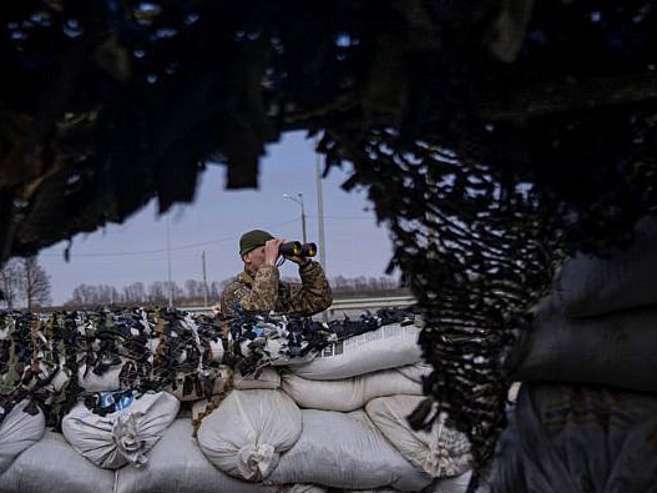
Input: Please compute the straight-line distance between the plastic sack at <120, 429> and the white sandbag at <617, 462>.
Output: Close to 236 cm.
